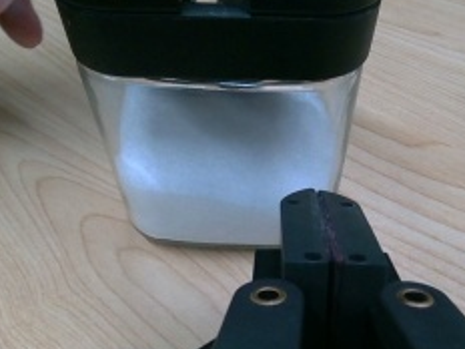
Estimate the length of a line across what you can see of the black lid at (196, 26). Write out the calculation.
Actual size ≈ 6.6 cm
Endpoints: (65, 26), (373, 26)
Size in pixels = 373 - 65 = 308 px
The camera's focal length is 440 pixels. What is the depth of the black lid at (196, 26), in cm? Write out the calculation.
Distance = focal length × actual size / size in pixels = 440 × 6.6 / 308 = 9.4 cm
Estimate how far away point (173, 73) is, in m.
0.096
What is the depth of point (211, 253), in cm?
14.7
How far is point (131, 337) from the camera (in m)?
0.126
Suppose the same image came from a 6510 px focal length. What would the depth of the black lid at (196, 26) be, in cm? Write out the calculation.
Distance = focal length × actual size / size in pixels = 6510 × 6.6 / 308 = 139.5 cm
